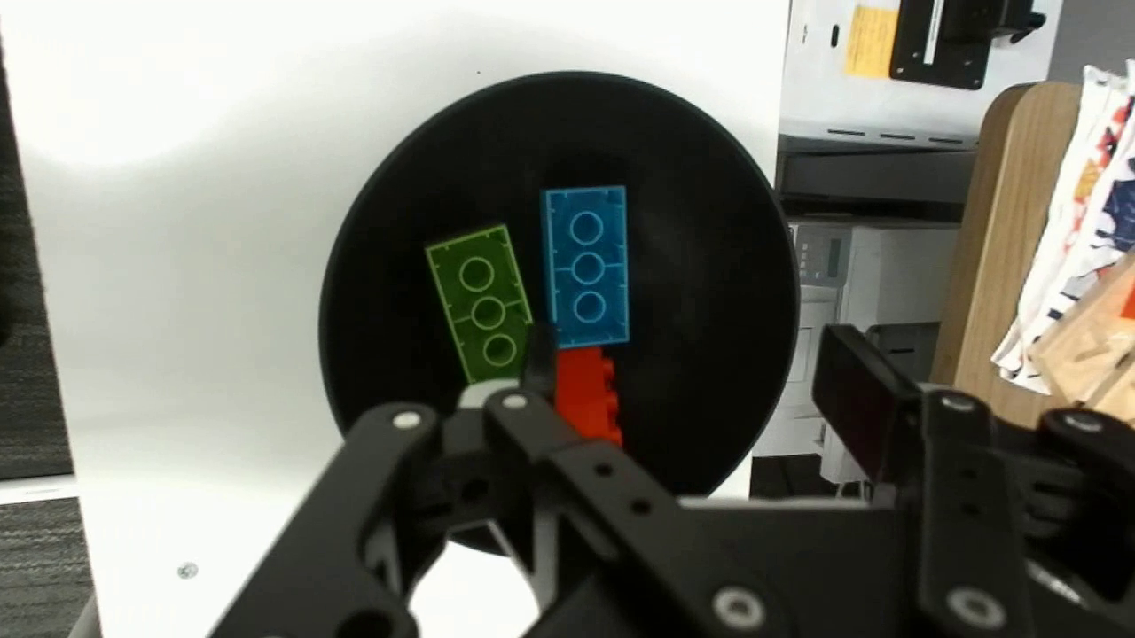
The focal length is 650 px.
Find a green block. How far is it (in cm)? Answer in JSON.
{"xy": [479, 307], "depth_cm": 25.4}
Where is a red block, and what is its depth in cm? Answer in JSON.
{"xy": [583, 389], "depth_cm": 25.5}
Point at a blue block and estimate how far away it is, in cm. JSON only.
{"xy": [605, 268], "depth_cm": 25.8}
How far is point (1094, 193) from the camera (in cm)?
45.9
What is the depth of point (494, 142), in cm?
23.6
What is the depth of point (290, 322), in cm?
25.7
